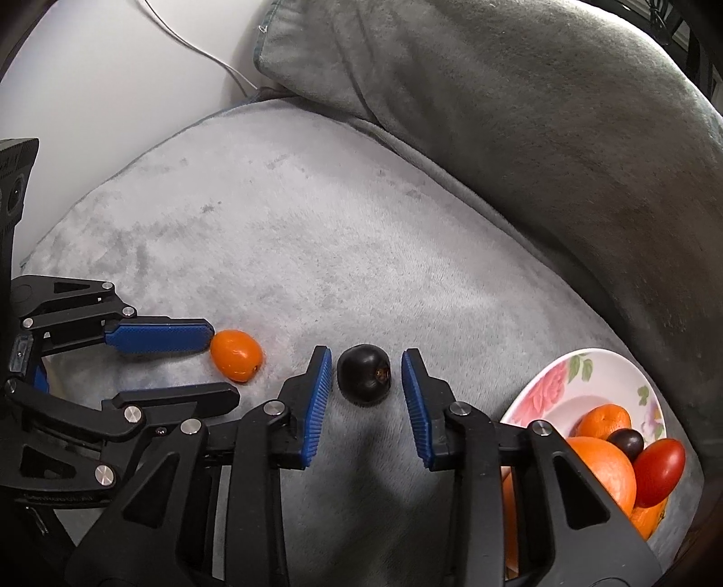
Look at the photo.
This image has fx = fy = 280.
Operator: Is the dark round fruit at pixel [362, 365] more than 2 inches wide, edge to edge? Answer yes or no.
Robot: No
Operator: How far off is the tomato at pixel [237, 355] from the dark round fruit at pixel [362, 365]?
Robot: Roughly 2.3 inches
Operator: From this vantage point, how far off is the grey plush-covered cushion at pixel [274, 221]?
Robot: Roughly 7.3 inches
